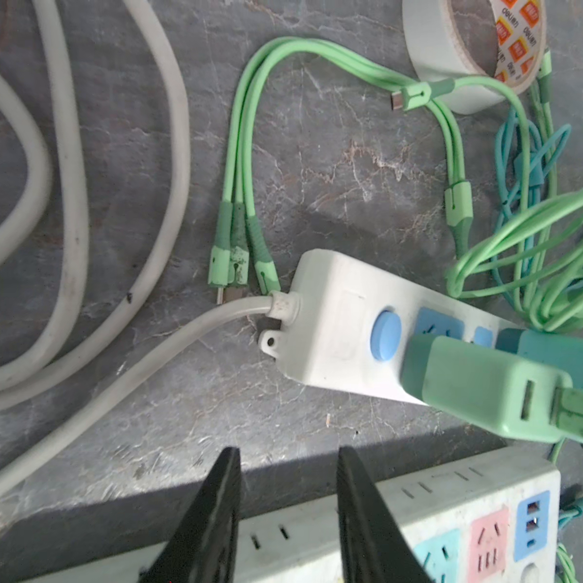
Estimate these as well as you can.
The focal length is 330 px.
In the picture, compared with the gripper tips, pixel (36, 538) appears lower.
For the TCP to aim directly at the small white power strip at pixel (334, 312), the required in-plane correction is 1 in right and 1 in up.
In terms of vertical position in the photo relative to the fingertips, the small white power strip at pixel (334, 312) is further up.
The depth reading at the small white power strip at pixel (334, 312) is 5 in.
